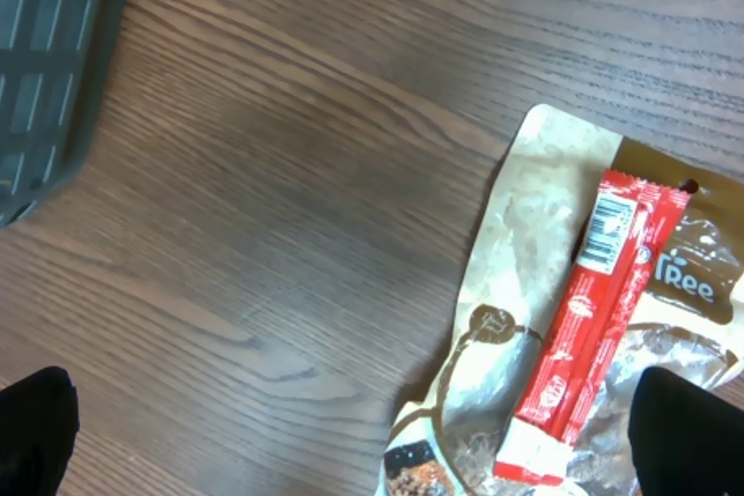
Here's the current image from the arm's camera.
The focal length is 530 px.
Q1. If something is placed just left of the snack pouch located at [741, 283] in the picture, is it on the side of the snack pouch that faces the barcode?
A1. Yes

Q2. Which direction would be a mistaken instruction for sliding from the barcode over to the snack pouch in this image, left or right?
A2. Left

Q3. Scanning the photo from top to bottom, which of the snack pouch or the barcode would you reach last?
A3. The snack pouch

